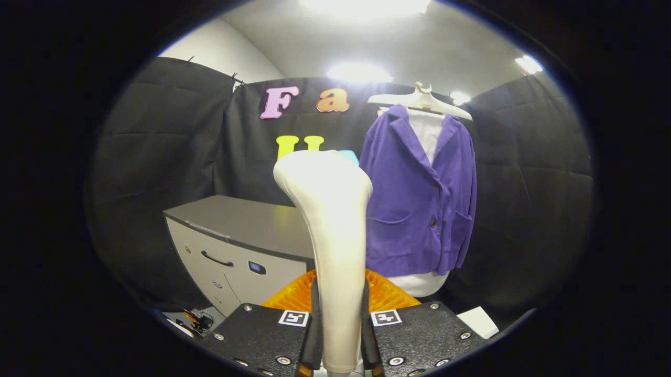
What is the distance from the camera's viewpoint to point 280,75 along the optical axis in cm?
188.2

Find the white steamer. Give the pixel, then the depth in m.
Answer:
(329, 230), 0.121 m

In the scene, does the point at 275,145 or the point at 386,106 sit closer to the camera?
the point at 386,106

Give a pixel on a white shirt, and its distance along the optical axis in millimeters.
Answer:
(428, 131), 393 millimeters

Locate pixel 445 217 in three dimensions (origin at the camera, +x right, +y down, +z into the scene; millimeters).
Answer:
(266, 64, 374)

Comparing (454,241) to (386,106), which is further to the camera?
(386,106)

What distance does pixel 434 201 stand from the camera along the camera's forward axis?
385mm

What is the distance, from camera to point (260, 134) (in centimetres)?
94.1

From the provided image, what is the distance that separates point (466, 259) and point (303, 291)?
97.5cm

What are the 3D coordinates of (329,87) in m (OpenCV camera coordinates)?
(-0.070, -0.841, 0.949)

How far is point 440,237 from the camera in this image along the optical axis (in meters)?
0.379

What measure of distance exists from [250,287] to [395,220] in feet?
1.361

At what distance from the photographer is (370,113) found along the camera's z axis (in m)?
0.941

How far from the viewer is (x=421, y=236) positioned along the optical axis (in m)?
0.397

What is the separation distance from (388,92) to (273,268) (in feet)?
4.065

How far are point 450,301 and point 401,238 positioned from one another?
0.747 metres

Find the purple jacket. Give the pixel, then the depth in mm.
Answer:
(420, 193), 393 mm

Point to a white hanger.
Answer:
(420, 99)

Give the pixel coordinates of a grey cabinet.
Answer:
(239, 238)

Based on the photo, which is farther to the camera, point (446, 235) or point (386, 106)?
point (386, 106)

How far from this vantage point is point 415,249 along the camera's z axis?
40.0cm

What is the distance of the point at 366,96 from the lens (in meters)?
0.938
